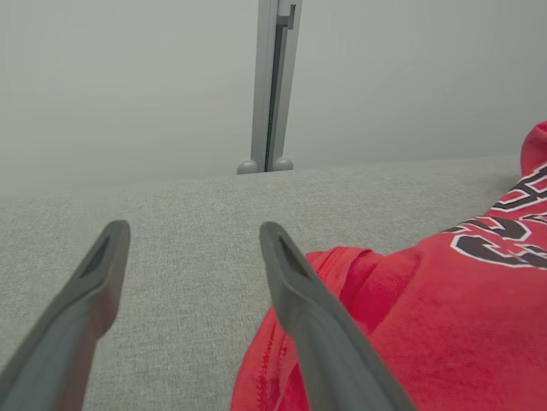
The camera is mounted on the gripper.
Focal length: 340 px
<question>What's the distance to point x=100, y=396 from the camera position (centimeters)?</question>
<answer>15.2 centimeters.</answer>
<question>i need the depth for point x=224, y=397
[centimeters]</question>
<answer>16.0 centimeters.</answer>
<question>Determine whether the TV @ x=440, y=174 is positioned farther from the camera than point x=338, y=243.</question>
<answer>Not in this picture.</answer>
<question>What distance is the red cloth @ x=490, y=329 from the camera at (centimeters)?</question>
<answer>17.3 centimeters.</answer>
